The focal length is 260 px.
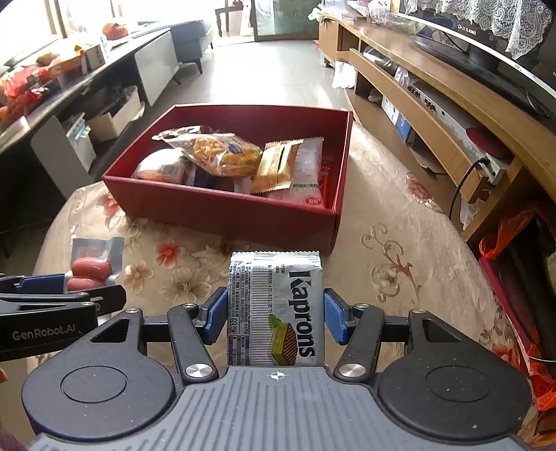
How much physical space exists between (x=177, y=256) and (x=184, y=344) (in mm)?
217

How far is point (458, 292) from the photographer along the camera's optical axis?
0.729 ft

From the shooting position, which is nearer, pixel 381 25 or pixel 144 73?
pixel 381 25

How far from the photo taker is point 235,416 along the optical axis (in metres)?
0.04

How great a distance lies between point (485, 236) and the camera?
34.7 centimetres

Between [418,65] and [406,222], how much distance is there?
0.33 m

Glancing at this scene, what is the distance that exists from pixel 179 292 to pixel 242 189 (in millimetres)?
133

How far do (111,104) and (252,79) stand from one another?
2.708 feet

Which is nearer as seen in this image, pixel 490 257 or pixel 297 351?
pixel 297 351

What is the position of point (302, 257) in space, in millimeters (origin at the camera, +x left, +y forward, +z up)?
(-13, 133, -11)

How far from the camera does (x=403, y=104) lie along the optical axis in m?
0.46

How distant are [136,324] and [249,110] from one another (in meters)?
0.33

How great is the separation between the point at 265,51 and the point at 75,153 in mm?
1777

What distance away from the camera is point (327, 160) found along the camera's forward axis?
0.33 m

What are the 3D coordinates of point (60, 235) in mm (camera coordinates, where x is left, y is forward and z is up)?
(339, 298, -1)

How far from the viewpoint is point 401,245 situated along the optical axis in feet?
0.85

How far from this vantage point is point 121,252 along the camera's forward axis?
16.7cm

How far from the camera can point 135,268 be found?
0.859ft

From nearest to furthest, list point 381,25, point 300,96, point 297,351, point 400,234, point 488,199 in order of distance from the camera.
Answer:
point 297,351 < point 400,234 < point 488,199 < point 381,25 < point 300,96

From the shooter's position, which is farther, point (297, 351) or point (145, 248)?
point (145, 248)

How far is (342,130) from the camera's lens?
318mm

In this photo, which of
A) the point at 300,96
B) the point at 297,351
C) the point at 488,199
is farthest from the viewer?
the point at 300,96

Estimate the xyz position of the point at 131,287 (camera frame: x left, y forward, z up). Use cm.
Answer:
(16.1, 24.9, -5.8)
